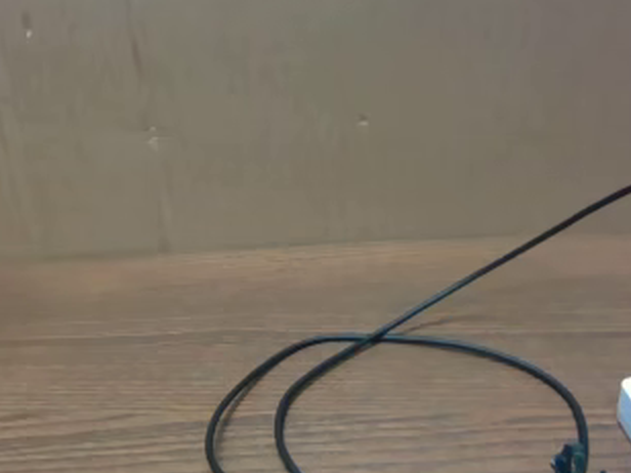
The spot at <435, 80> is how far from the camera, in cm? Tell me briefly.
From the viewpoint of this photo, the spot at <435, 80> is 58.5 cm away.
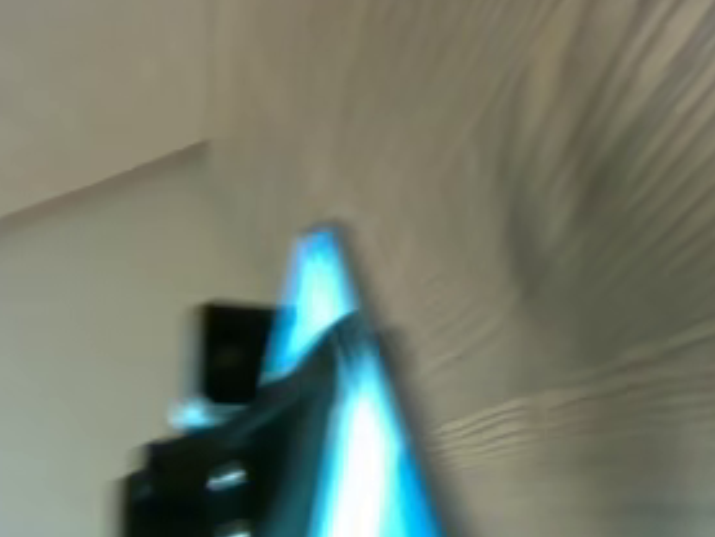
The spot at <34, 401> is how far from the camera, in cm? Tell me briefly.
From the viewpoint of this photo, the spot at <34, 401> is 90.6 cm away.
